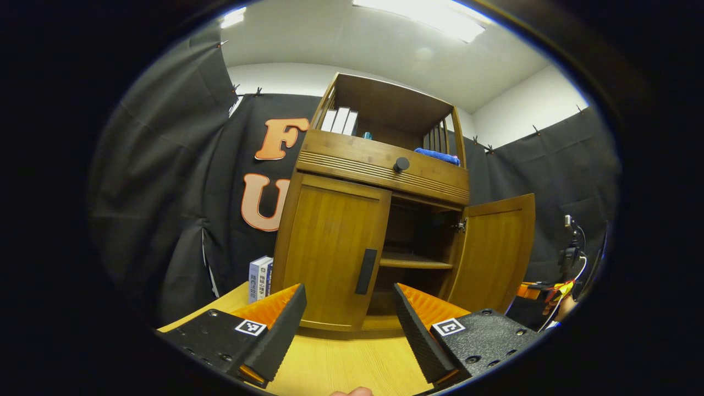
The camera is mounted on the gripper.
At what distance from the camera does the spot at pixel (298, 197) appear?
Roughly 17.4 in
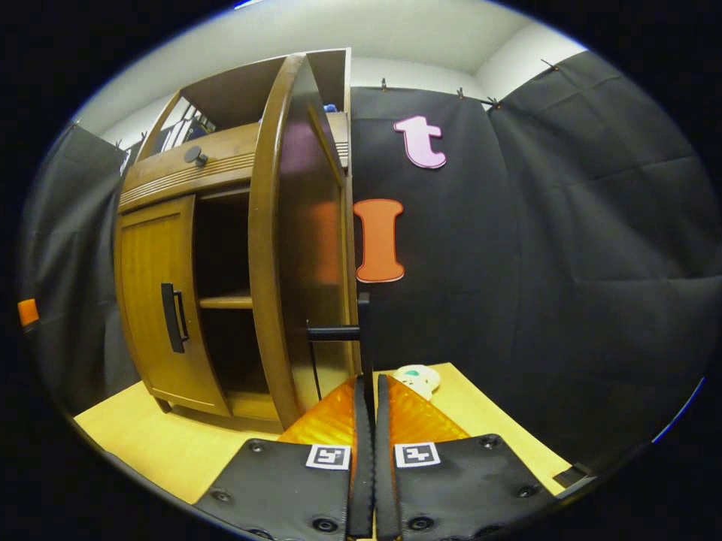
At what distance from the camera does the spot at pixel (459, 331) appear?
Roughly 32.8 in
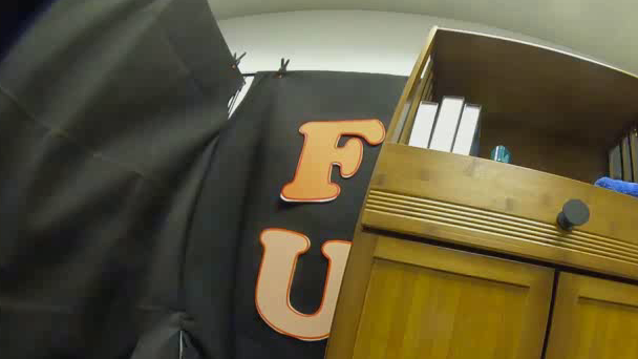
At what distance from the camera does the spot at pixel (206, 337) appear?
Roughly 35.2 in
